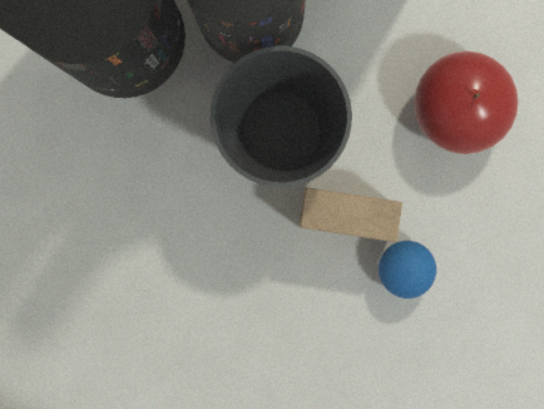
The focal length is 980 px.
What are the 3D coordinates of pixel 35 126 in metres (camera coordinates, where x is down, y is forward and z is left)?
(-0.056, 0.694, 0.167)

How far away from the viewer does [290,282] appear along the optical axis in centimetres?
69.1

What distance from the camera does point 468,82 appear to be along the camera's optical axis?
628mm

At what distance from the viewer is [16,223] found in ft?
2.28

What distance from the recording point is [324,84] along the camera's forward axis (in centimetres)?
62.0

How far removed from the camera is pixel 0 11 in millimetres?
450

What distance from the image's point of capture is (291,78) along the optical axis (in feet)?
2.13

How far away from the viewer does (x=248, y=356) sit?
0.69 meters

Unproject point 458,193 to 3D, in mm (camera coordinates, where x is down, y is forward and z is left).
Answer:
(-8, 690, -132)

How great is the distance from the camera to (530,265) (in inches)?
27.12

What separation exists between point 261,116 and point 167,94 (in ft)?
0.23

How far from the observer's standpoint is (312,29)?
693 millimetres

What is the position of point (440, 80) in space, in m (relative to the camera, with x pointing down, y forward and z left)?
(-0.081, 0.635, -0.111)
